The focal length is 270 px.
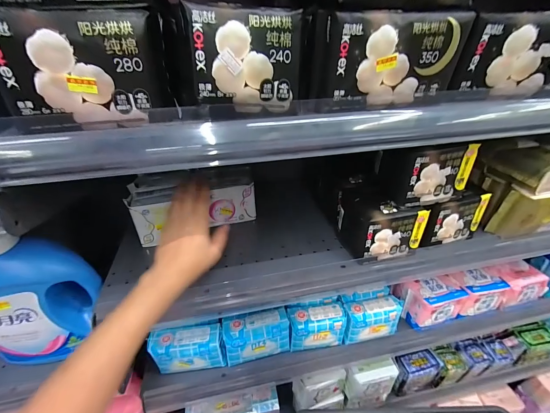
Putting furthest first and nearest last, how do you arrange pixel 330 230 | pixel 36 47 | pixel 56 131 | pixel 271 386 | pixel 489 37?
1. pixel 271 386
2. pixel 330 230
3. pixel 489 37
4. pixel 56 131
5. pixel 36 47

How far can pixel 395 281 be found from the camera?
459mm

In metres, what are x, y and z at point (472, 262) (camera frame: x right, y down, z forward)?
(0.373, 0.105, 0.503)

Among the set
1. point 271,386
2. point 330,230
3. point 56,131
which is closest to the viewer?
point 56,131

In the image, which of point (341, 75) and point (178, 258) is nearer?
point (341, 75)

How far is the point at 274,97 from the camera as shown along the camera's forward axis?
10.29 inches

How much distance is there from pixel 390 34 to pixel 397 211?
0.232 metres

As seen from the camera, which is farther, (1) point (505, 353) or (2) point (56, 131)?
(1) point (505, 353)

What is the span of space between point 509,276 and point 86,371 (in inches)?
30.38

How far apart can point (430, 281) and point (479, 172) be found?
245mm

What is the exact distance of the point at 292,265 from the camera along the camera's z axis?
0.433m

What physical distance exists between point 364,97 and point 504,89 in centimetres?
19.0

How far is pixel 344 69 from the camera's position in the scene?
0.261 m

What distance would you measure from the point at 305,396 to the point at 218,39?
74.4 cm

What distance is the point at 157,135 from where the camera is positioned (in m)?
0.252

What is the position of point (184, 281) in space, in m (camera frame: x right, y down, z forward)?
(-0.114, 0.094, 0.335)

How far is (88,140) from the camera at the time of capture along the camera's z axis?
24.9 centimetres

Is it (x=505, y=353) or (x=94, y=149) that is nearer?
(x=94, y=149)

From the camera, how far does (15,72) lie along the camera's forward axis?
8.27 inches

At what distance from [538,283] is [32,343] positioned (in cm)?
96.6

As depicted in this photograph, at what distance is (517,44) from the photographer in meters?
0.289

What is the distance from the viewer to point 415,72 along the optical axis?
275 mm

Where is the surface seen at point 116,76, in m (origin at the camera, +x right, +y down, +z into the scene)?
(-0.136, -0.112, 0.229)
